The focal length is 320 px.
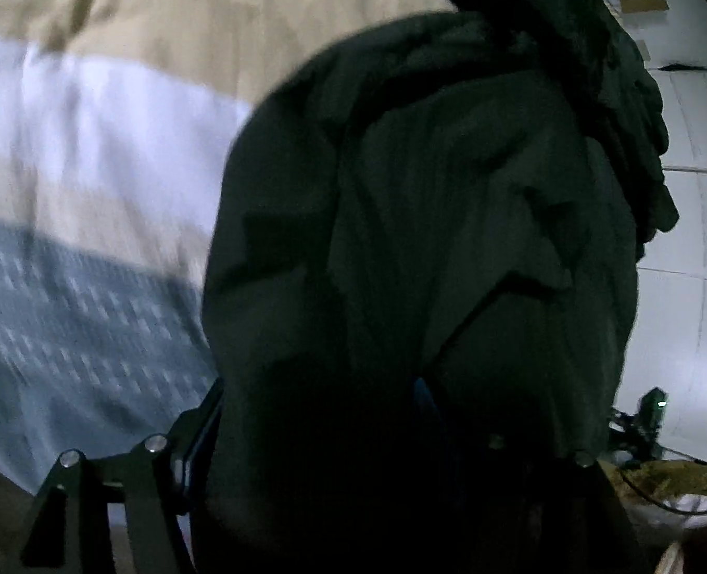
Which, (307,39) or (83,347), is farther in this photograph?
(307,39)

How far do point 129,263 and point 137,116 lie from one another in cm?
7.5

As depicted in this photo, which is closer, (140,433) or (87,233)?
(87,233)

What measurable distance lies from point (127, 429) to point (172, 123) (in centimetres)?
17.2

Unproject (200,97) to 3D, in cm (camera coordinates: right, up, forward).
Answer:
(-7.7, 10.0, 13.2)

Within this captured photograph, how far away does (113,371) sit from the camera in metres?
0.13

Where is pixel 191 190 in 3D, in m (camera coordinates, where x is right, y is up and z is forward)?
(-0.080, 0.049, 0.141)

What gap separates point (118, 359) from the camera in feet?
0.44

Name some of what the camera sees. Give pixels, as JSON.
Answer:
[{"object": "dark puffy jacket", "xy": [436, 257]}, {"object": "white panelled wall", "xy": [696, 204]}, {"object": "striped quilt", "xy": [71, 116]}]

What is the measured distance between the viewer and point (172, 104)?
0.408 ft

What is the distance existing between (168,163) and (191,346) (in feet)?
0.32

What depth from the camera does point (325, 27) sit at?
0.525 feet

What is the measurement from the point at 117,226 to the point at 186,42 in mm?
105

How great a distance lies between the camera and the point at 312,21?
6.02 inches

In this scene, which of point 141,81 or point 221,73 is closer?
point 141,81

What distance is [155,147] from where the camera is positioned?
4.95 inches

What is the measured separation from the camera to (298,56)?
157 mm

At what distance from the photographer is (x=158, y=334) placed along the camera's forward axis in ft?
0.47
